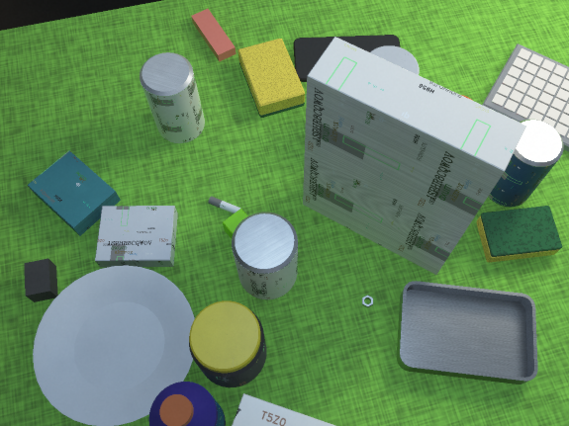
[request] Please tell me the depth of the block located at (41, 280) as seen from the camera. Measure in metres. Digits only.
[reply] 0.768
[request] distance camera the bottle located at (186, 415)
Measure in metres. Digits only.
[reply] 0.598
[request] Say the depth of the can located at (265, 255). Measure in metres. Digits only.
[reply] 0.690
